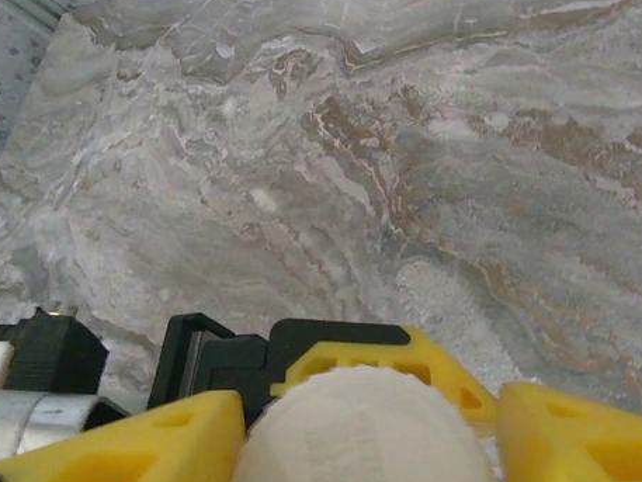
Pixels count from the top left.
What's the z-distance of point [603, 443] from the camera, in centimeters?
7.0 cm
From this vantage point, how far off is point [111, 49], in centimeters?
64.0 cm
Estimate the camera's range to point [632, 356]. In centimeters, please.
26.6 cm
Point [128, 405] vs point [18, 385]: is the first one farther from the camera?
Yes
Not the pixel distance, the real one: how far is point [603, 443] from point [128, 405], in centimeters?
42.8 cm
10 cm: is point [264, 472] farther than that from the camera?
No
